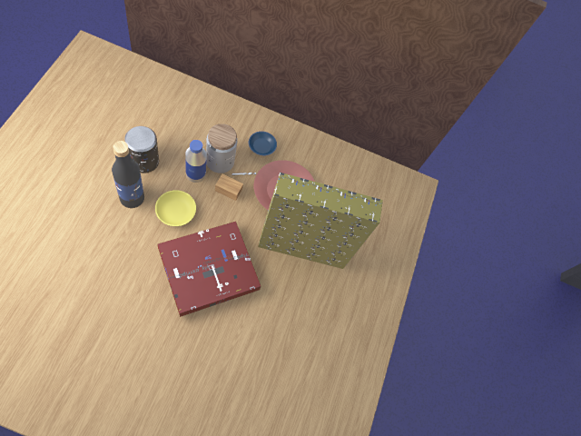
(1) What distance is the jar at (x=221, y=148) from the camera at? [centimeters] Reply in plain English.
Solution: The camera is separated from the jar at (x=221, y=148) by 124 centimeters.
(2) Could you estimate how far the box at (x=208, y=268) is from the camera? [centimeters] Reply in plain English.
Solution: The distance between the lens and the box at (x=208, y=268) is 120 centimeters.
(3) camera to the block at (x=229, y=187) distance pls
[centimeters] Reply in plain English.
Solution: The distance between the lens and the block at (x=229, y=187) is 129 centimeters.
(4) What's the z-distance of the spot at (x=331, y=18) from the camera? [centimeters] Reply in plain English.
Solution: From where the picture was taken, the spot at (x=331, y=18) is about 143 centimeters away.
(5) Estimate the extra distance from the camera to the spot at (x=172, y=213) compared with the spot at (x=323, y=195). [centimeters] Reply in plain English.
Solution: Measured from the camera, the spot at (x=172, y=213) sits behind the spot at (x=323, y=195) by 23 centimeters.
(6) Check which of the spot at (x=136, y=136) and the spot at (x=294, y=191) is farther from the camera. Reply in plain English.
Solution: Ranking the spot at (x=136, y=136) and the spot at (x=294, y=191) by depth, the farther comes out as the spot at (x=136, y=136).
